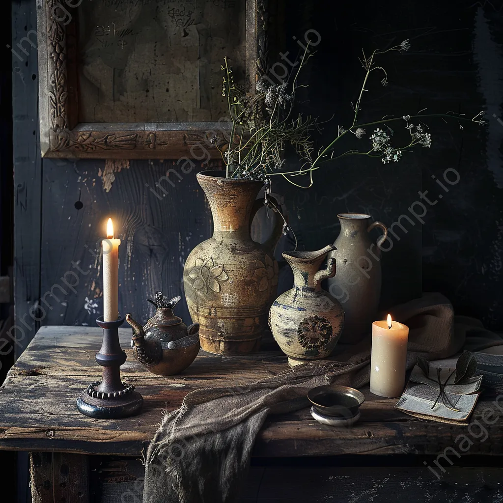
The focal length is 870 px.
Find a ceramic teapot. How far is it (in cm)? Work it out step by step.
Location: (165, 339)
Opposite edges: (155, 293), (174, 373)
Size in pixels = √((174 - 155)² + (373 - 293)²) = 82 px
Real size ≈ 13.5 cm
Depth = focal length × real size / size in pixels = 870 × 13.5 / 82 = 143.2 cm
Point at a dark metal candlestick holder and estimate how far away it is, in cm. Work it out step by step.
Location: (111, 381)
Opposite edges: (109, 418), (111, 321)
Size in pixels = √((111 - 109)² + (418 - 321)²) = 97 px
Real size ≈ 14.7 cm
Depth = focal length × real size / size in pixels = 870 × 14.7 / 97 = 131.8 cm
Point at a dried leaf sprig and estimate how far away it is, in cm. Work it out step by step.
Location: (379, 125)
Opposite edges: (271, 174), (482, 110)
Size in pixels = √((482 - 271)² + (174 - 110)²) = 220 px
Real size ≈ 40.5 cm
Depth = focal length × real size / size in pixels = 870 × 40.5 / 220 = 160.2 cm
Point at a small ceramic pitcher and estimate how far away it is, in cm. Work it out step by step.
Location: (357, 273)
Opposite edges: (355, 343), (357, 213)
Size in pixels = √((357 - 355)² + (343 - 213)²) = 130 px
Real size ≈ 23.3 cm
Depth = focal length × real size / size in pixels = 870 × 23.3 / 130 = 155.9 cm
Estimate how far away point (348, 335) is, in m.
1.577
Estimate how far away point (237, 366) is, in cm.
149.4
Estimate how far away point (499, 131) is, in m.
1.646
